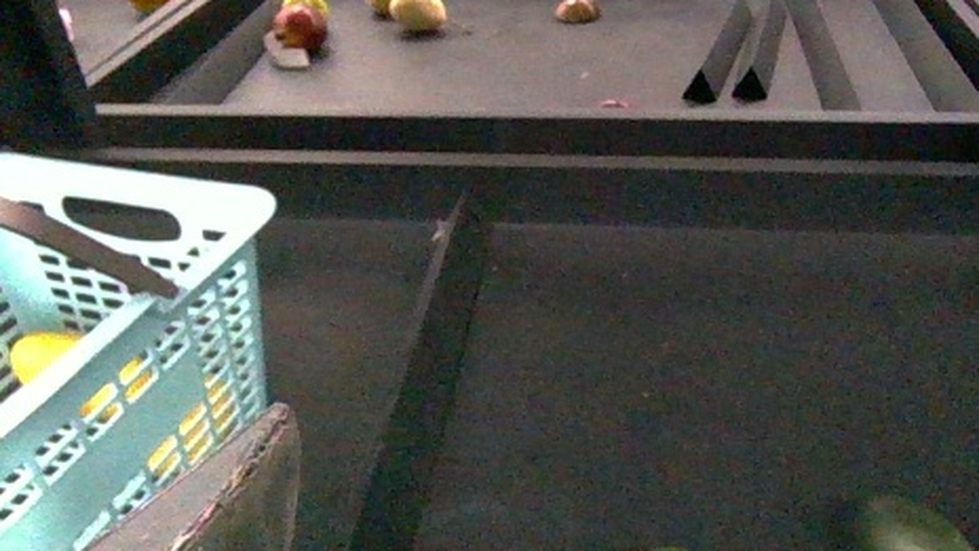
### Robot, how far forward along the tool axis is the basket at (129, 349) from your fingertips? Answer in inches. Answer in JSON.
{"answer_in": 11}

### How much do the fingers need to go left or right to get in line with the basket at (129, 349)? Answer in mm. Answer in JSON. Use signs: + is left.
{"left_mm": 250}

